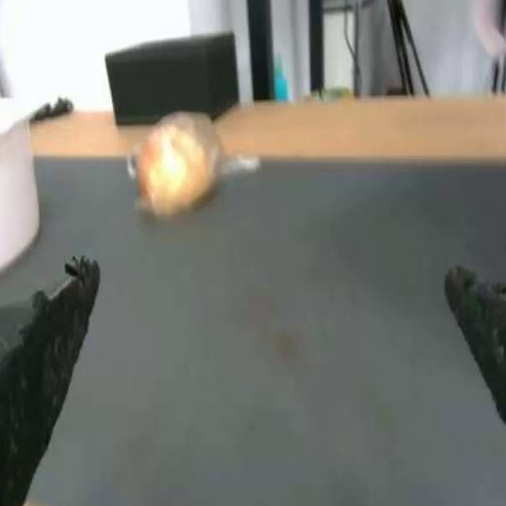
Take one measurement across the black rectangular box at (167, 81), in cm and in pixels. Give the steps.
True size ≈ 22.3 cm
Endpoints: (110, 87), (236, 74)
Size in pixels = √((236 - 110)² + (87 - 74)²) = 127 px
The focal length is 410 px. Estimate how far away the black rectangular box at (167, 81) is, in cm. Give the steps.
Depth = focal length · true size / size in pixels = 410 · 22.3 / 127 = 72.0 cm
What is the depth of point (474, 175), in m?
0.400
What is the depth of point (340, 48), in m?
1.702
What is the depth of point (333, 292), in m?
0.295
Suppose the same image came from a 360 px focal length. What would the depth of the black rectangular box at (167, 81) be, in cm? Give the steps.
Depth = focal length · true size / size in pixels = 360 · 22.3 / 127 = 63.2 cm
